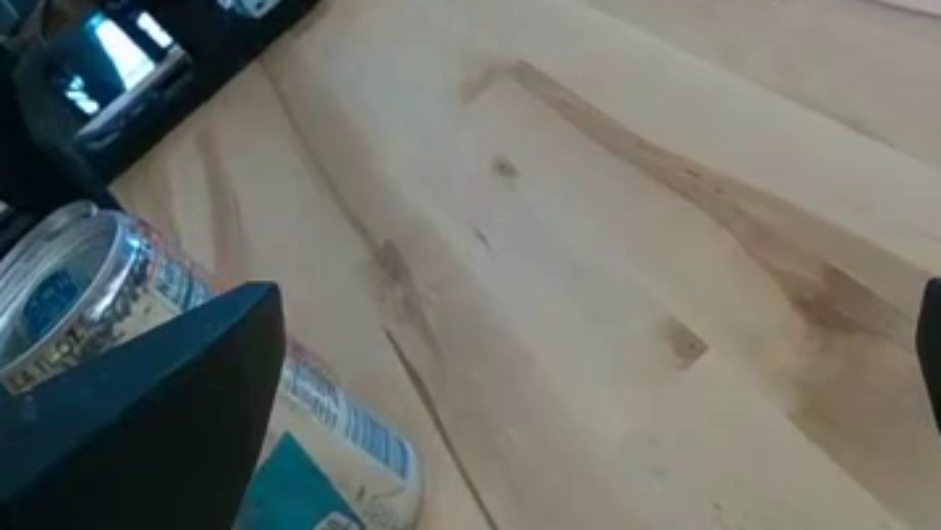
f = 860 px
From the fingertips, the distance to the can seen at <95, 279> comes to 16 cm.
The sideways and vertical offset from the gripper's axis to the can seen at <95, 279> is 12 cm left and 4 cm down.
